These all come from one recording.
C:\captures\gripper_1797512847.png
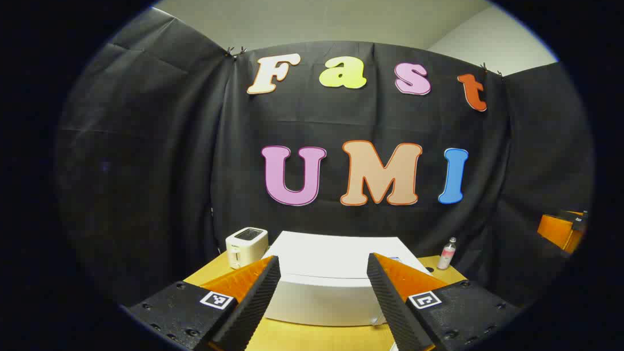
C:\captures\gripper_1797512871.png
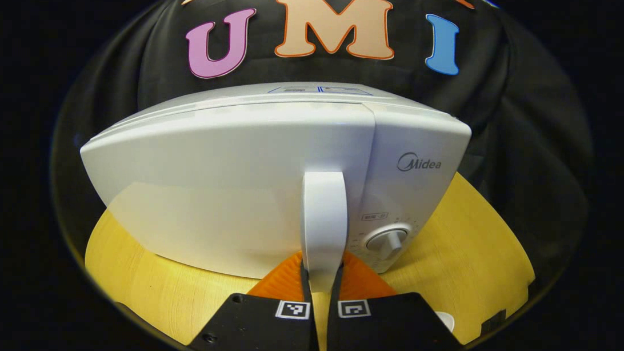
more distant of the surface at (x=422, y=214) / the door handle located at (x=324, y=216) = The surface at (x=422, y=214).
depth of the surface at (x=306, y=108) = 75 mm.
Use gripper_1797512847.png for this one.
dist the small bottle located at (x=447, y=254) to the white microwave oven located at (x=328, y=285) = 609 mm.
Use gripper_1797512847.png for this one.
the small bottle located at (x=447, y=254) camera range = 546 mm.
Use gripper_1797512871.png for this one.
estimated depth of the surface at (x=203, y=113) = 79 mm.
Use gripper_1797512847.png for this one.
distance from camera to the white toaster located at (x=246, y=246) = 609 mm.
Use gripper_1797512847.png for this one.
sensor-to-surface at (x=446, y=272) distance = 548 mm.
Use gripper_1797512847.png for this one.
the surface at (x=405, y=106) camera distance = 718 mm.
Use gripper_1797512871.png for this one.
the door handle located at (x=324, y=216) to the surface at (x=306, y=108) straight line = 54 mm.
